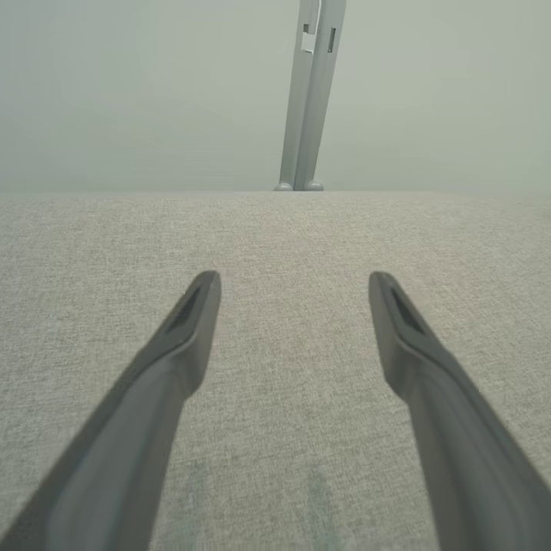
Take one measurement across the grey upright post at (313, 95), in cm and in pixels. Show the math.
Real size ≈ 7.3 cm
Opposite edges: (289, 92), (329, 97)
Size in the image = √((329 - 289)² + (97 - 92)²) = 40 px
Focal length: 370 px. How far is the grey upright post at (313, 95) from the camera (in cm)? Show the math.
Distance = focal length × real size / size in the image = 370 × 7.3 / 40 = 67.5 cm
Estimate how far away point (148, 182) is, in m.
0.63
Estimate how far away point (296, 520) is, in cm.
13.6
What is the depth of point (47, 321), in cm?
19.5
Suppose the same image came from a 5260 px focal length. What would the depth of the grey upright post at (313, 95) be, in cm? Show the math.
Distance = focal length × real size / size in the image = 5260 × 7.3 / 40 = 960.0 cm
